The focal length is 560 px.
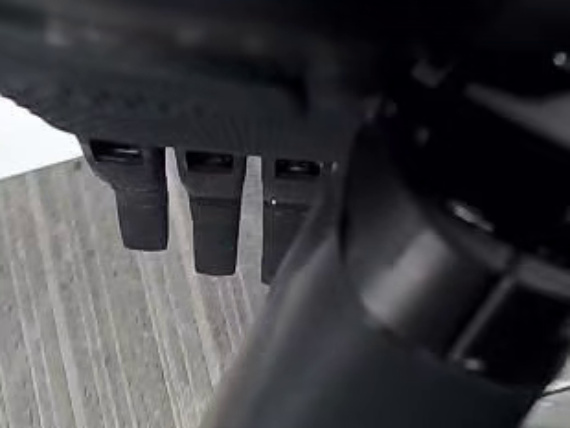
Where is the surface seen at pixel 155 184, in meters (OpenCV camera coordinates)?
(-0.028, -0.006, 0.123)

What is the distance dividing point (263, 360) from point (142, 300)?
0.59 meters

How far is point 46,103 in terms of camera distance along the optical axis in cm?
6.8

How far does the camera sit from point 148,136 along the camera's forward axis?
7.6cm

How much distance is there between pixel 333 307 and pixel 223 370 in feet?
1.86

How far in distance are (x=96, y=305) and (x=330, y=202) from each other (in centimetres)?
62.1

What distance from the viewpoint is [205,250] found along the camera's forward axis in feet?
0.53

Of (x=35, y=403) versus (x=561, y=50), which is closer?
(x=561, y=50)

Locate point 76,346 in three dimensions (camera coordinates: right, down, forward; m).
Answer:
(-0.235, 0.149, 0.619)

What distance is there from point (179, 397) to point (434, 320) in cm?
58.5

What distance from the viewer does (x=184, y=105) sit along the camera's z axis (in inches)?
2.50

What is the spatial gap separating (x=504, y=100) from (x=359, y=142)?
1.4cm

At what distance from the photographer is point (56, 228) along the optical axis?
2.165ft

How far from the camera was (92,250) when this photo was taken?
2.123ft

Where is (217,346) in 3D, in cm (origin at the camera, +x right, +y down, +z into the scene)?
(-7.4, 14.6, 59.9)

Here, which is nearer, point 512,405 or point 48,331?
point 512,405

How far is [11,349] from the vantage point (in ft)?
2.06

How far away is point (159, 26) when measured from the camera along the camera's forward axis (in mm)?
51

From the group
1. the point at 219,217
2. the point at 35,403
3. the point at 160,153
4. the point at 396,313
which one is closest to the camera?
the point at 396,313

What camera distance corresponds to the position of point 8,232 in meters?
0.67

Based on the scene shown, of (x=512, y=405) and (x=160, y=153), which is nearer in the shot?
(x=512, y=405)

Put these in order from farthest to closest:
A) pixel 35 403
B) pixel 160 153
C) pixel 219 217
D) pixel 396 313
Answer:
1. pixel 35 403
2. pixel 219 217
3. pixel 160 153
4. pixel 396 313

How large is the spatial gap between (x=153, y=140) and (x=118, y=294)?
587 mm
